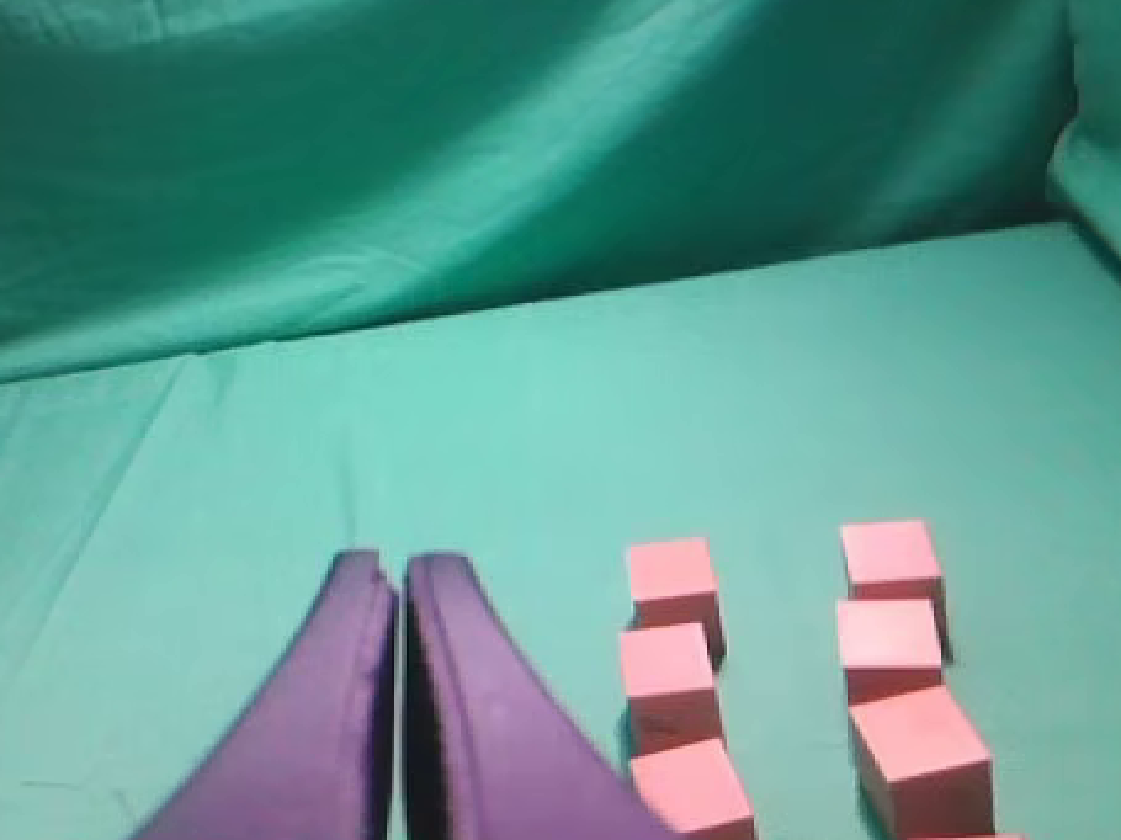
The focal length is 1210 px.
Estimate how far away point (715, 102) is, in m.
0.692
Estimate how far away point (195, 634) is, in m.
0.533
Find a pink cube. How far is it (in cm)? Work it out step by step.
Pixel: (922, 757)
Endpoints: (861, 774), (990, 756)
Apparent size = sqrt((990 - 861)^2 + (774 - 756)^2) = 130 px
Physical size ≈ 3.7 cm
Distance from the camera = focal length * physical size / apparent size = 1210 * 3.7 / 130 = 34.4 cm
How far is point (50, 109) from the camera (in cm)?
77.7
